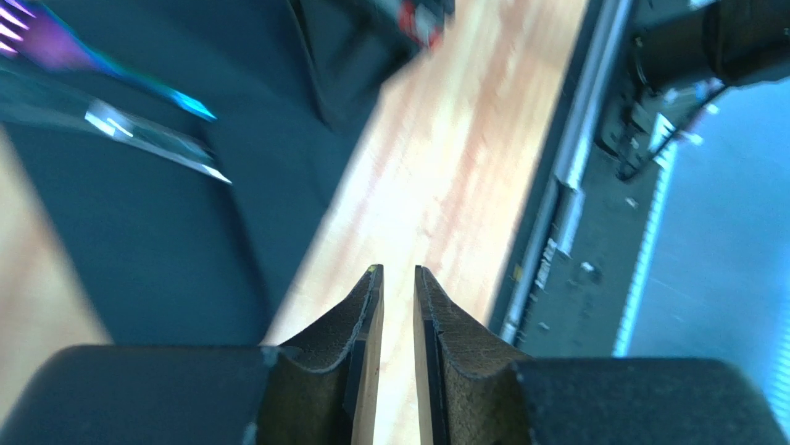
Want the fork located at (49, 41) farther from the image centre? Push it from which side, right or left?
right
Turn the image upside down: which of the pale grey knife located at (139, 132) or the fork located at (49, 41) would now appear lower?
the fork
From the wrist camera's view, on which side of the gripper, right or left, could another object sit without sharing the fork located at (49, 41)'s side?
right
